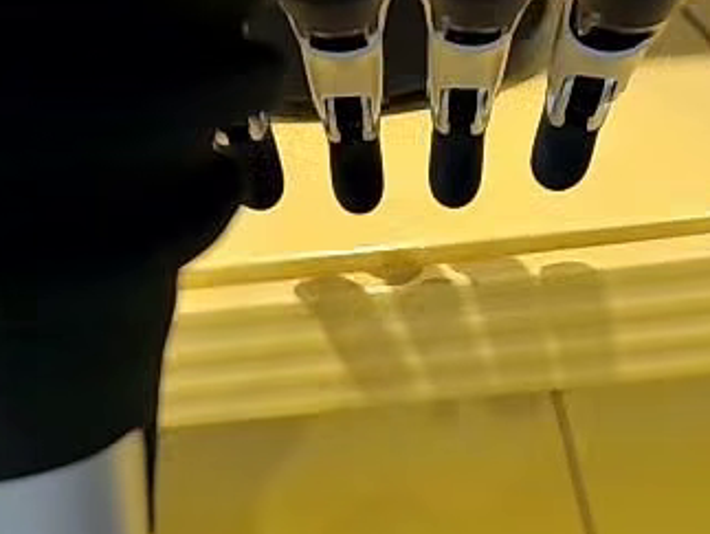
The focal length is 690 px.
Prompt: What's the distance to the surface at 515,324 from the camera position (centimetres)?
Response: About 17.8cm.

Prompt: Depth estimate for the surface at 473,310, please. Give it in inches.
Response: Its depth is about 7.0in.

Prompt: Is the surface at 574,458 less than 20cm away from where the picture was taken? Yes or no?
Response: No.

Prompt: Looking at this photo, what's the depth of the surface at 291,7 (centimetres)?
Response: It's 12.3cm away.

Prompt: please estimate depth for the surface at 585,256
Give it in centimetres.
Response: That's 17.4cm.

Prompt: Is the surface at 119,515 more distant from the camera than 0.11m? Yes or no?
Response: No.

